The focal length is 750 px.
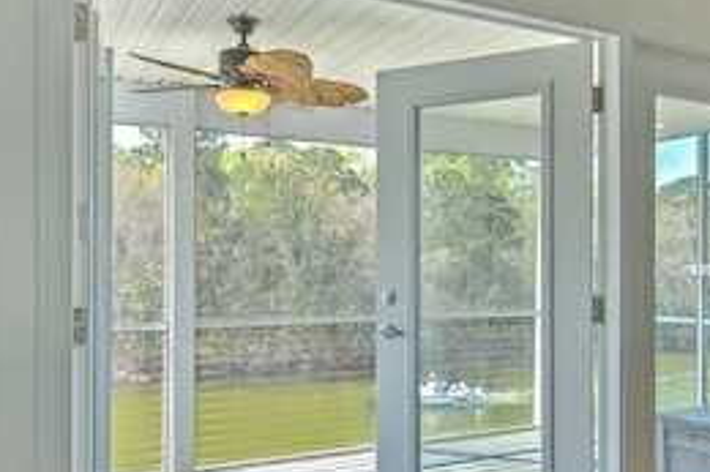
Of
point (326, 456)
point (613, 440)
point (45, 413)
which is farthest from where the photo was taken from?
point (326, 456)

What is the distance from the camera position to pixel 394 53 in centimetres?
423

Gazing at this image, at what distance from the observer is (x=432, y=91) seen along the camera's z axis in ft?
10.8

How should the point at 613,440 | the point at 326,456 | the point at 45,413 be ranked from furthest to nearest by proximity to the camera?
the point at 326,456, the point at 613,440, the point at 45,413

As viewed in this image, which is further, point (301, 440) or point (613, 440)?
point (301, 440)

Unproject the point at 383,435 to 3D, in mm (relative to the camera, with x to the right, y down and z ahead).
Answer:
(133, 903, 3297)

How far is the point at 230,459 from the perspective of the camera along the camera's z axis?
4.95 meters

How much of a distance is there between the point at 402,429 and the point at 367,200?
2.58 m

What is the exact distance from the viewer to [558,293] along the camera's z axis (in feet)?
9.63

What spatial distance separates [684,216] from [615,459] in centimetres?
105

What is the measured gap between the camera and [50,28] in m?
1.94

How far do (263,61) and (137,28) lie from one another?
87 cm

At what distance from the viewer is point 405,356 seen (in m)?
3.23

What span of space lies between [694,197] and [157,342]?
130 inches

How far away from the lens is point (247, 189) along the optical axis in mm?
5122

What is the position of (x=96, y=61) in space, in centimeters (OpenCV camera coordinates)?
(-72, -48, 220)

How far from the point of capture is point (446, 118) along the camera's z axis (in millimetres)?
3294

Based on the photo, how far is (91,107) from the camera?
2146 mm

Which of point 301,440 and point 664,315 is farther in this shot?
point 301,440

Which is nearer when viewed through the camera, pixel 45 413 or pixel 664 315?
pixel 45 413

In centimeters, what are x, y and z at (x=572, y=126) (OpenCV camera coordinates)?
(85, -41, 295)

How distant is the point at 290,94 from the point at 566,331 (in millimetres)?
1750

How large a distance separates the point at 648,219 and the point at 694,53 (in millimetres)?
713
